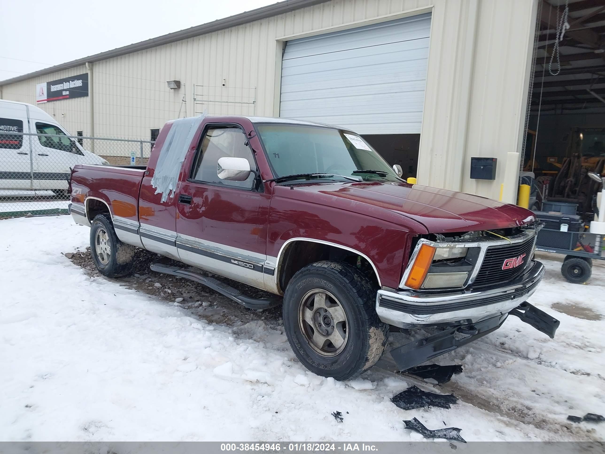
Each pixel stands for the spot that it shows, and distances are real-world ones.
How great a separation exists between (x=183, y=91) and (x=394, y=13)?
7.95 meters

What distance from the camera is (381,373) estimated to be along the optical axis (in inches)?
137

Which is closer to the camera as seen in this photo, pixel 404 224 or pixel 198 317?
pixel 404 224

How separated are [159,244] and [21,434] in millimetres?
2413

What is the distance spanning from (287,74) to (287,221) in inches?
356

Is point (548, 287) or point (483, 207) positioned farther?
point (548, 287)

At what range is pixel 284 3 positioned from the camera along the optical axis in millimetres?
10688

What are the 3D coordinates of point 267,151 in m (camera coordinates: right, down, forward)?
(-0.30, -0.66, 3.77)

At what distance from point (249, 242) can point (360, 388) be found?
1462 mm

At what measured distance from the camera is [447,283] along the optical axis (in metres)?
2.80

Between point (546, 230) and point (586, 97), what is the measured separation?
15.4 metres

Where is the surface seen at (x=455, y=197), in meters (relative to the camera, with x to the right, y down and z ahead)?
(1.30, -0.25, 3.67)

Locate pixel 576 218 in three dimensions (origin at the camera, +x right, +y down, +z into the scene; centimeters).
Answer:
(404, -12, 640)

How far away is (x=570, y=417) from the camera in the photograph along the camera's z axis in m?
2.95

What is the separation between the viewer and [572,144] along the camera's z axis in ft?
61.7

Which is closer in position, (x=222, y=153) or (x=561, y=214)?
(x=222, y=153)

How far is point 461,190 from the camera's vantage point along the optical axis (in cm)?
848

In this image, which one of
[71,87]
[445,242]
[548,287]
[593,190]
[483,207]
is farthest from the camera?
[71,87]

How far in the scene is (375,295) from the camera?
302 centimetres

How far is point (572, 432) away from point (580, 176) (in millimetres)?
11656

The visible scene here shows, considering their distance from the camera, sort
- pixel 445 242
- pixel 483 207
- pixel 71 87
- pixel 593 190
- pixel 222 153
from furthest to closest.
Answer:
pixel 71 87 → pixel 593 190 → pixel 222 153 → pixel 483 207 → pixel 445 242

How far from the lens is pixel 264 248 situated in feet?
11.7

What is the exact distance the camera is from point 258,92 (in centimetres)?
1196
